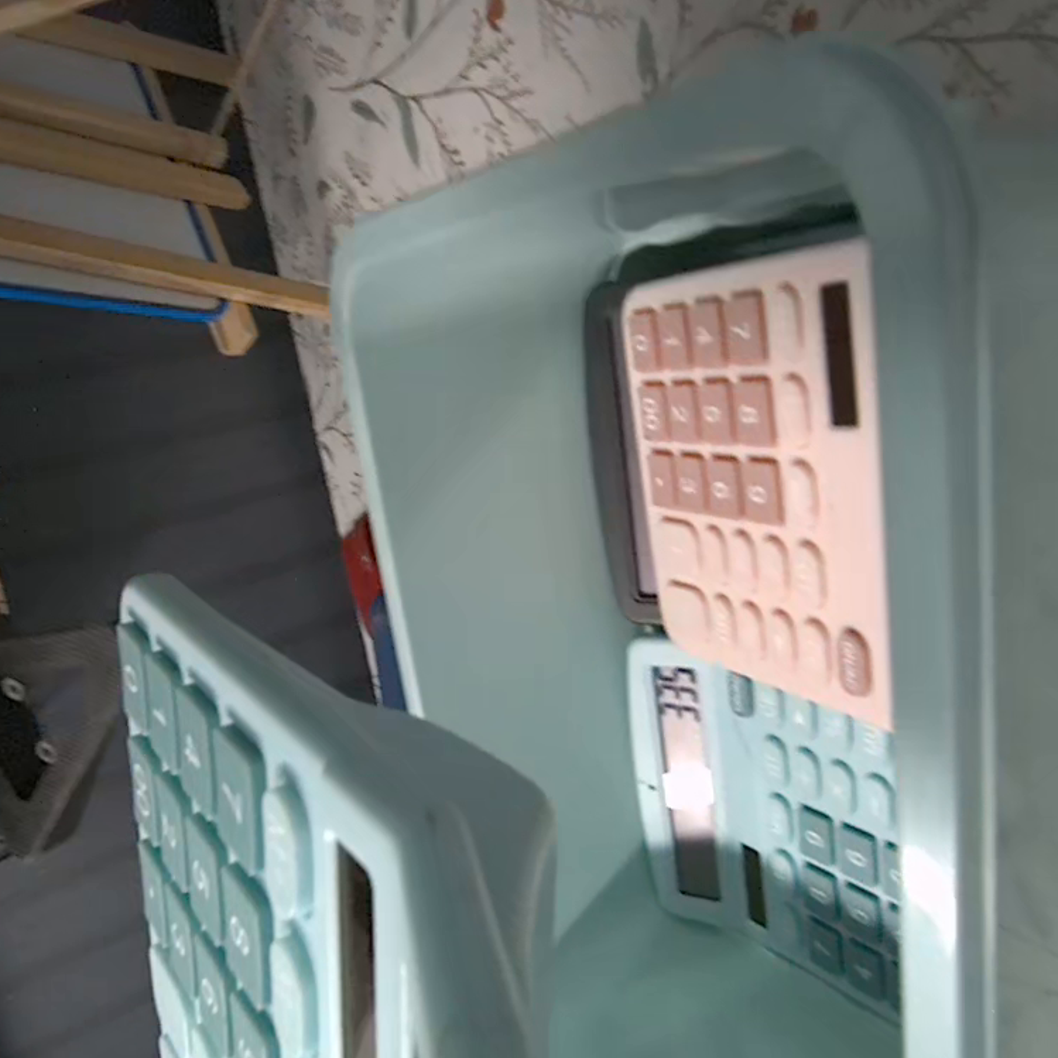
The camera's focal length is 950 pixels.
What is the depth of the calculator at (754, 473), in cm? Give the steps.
Physical size: about 11.7 cm
Opposite edges: (743, 260), (765, 681)
Size in pixels = sqrt((765 - 743)^2 + (681 - 260)^2) = 422 px
Depth = focal length * physical size / size in pixels = 950 * 11.7 / 422 = 26.3 cm
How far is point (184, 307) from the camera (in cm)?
54.8
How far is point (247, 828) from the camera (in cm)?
13.6
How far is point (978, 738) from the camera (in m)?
0.155
